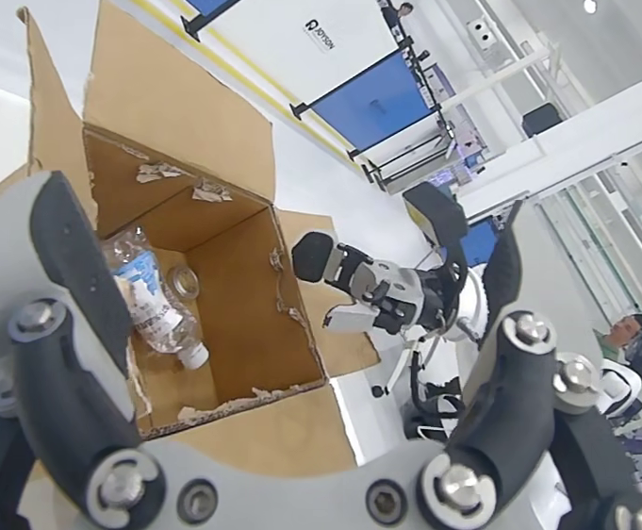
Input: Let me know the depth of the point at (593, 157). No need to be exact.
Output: 202in.
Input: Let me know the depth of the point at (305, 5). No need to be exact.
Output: 106in.
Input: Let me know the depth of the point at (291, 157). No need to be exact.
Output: 130in.
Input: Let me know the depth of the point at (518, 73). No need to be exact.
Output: 226in.
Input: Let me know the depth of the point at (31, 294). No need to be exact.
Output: 3in.
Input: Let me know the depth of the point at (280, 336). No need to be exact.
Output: 22in.
